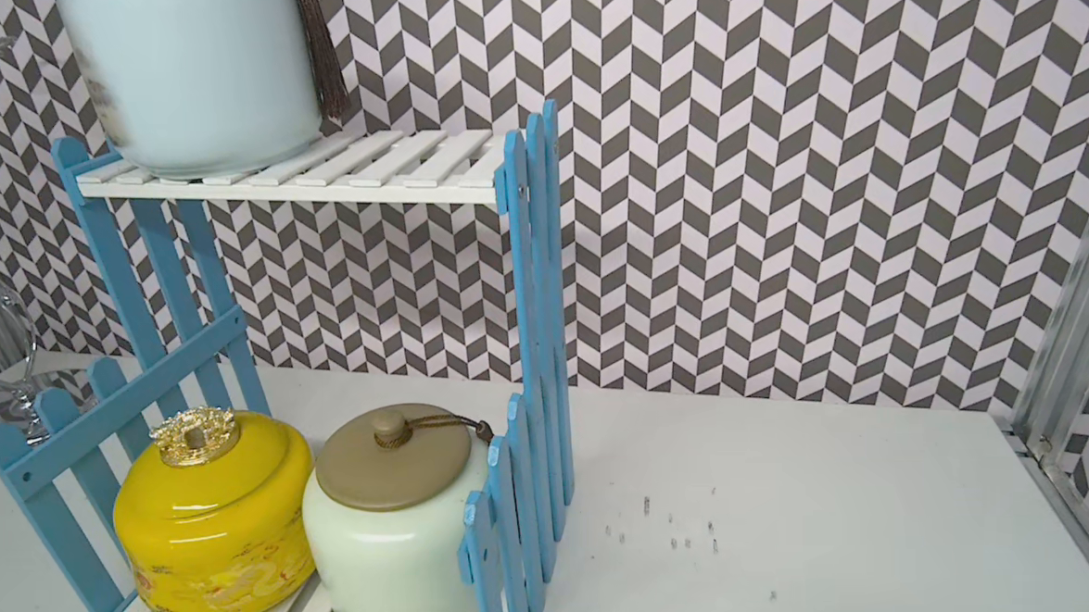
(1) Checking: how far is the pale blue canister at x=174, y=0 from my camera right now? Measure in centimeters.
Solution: 30.6 centimeters.
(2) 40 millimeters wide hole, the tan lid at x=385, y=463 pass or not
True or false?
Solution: False.
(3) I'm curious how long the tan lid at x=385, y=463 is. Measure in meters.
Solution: 0.097 meters.
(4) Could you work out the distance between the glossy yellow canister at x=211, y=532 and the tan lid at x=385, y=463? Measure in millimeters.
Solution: 116 millimeters.
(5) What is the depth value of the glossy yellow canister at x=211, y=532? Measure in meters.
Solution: 0.381 meters.
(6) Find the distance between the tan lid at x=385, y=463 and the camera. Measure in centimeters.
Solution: 37.4 centimeters.
